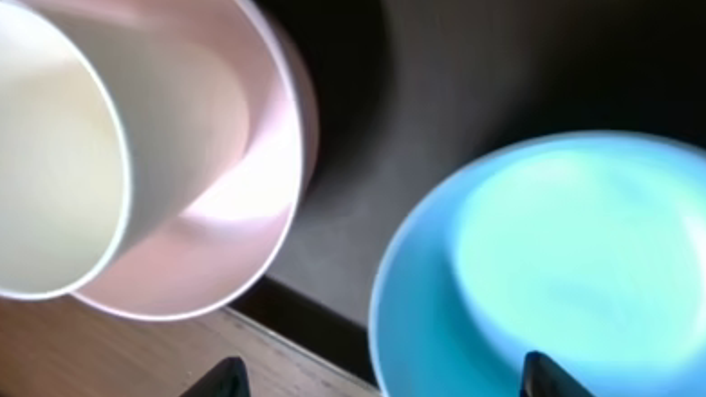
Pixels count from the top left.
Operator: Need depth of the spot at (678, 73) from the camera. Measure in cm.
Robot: It's 17.4 cm away.
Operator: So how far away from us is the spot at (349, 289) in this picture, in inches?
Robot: It's 8.8 in away.
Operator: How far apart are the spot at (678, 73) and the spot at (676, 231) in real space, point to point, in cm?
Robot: Best guess: 4.9 cm.
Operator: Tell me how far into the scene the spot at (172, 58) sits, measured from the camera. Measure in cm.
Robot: Approximately 16.1 cm.
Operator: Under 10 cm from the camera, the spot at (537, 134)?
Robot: No
